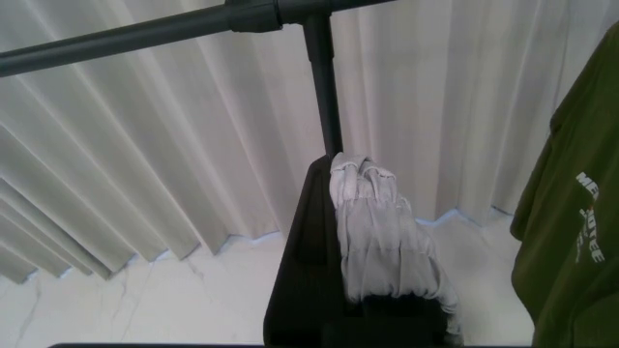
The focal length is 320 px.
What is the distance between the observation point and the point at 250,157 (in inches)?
44.65

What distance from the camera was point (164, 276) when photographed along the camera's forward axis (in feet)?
4.80

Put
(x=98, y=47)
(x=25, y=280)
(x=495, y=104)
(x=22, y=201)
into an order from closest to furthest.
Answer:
(x=98, y=47)
(x=495, y=104)
(x=22, y=201)
(x=25, y=280)

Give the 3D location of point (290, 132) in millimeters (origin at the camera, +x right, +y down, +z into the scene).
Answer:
(-59, -153, 1131)

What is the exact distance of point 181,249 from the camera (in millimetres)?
1490

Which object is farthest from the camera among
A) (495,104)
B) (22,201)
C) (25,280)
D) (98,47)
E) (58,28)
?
(25,280)

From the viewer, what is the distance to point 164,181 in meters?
1.18

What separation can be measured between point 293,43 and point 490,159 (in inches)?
32.49

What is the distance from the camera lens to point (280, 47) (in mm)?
909

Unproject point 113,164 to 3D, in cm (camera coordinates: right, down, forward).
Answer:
(-70.4, -3.9, 113.6)

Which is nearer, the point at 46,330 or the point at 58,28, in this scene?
the point at 58,28

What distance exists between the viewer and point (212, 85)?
97.4 cm

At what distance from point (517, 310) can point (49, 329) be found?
74.63 inches

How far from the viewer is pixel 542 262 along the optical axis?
510 mm

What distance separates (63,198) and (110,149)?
0.36 metres

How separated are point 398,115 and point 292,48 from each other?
420 mm

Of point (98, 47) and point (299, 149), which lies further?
point (299, 149)

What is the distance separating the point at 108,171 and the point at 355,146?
0.90 m

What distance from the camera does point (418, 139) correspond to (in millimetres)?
1132

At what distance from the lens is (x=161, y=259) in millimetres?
1544

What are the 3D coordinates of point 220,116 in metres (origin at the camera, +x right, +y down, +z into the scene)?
(-0.292, -0.198, 1.052)

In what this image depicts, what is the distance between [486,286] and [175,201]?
1229mm

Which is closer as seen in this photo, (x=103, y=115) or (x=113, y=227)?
(x=103, y=115)
